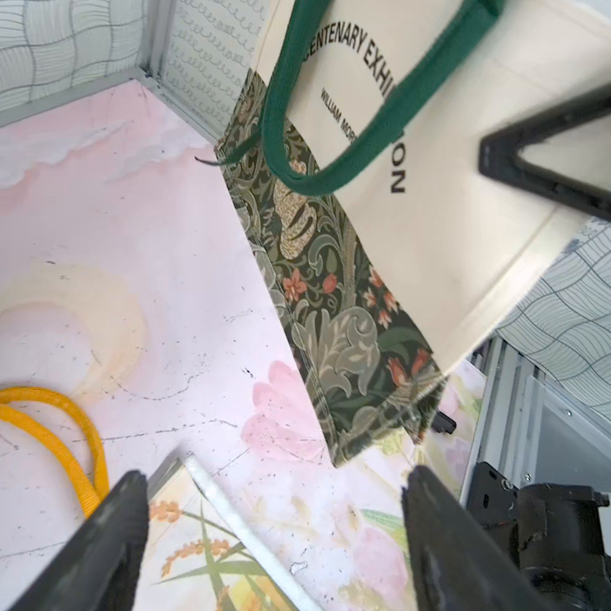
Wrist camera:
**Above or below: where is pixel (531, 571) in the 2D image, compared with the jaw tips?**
Below

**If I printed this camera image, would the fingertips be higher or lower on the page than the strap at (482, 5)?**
Lower

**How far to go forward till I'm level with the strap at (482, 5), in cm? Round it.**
Roughly 13 cm

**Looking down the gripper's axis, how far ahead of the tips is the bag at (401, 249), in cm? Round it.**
Roughly 13 cm

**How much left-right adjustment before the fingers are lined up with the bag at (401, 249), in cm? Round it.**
6 cm right

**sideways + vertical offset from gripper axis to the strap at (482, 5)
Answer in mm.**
82 mm right; 98 mm up

